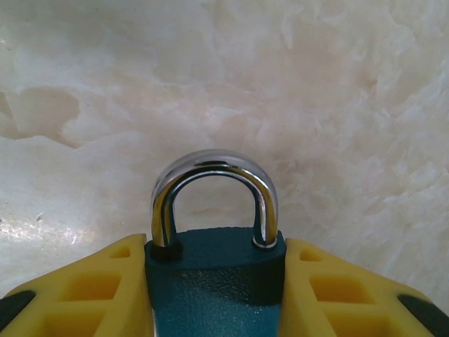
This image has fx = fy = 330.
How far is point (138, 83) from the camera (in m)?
0.167
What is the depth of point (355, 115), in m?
0.244
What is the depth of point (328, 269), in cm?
7.4
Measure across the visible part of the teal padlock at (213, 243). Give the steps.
True size ~ 3.6 cm
Edges: (148, 243), (284, 243)
Size in the image = 284 - 148 = 136 px
